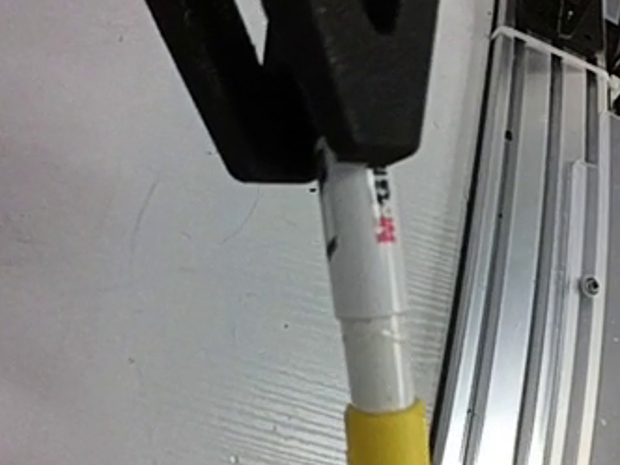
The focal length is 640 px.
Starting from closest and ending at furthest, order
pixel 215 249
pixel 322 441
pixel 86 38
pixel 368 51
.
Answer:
pixel 368 51 → pixel 322 441 → pixel 215 249 → pixel 86 38

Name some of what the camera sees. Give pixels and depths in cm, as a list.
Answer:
- aluminium rail (531, 380): 32.1 cm

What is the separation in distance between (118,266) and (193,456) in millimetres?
98

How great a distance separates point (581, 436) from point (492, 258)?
0.365 feet

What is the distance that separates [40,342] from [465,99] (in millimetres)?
286

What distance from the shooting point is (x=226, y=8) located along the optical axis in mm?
78

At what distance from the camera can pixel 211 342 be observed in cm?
29.9

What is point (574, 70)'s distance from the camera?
41.2 centimetres

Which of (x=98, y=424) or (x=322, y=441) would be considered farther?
(x=322, y=441)

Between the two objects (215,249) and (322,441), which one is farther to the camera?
(215,249)

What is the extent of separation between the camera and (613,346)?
0.338 meters

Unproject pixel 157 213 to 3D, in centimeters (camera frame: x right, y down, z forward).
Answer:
(-7.7, -1.0, 31.5)

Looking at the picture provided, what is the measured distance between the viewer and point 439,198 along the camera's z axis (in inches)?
14.11

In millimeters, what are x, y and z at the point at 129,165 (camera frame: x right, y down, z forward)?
(-94, -35, 321)

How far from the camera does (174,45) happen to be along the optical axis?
7.6 cm

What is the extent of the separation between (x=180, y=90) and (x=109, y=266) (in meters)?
0.107

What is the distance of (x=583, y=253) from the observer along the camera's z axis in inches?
13.87

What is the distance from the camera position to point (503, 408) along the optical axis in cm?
30.9
